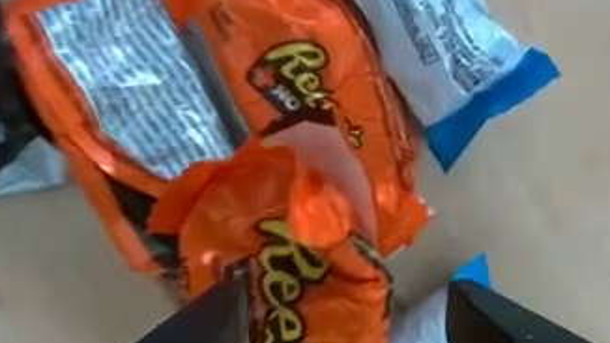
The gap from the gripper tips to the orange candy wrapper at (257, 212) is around 2.9 cm.
